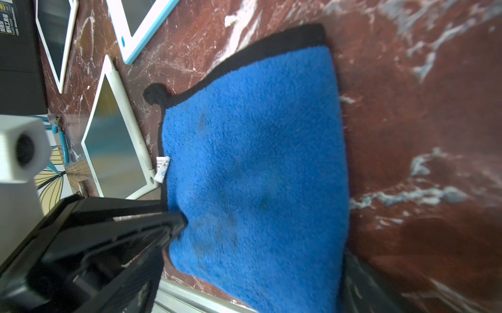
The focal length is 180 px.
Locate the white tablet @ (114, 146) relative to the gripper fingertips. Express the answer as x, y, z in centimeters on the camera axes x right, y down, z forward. (-19.3, -6.1, 16.0)
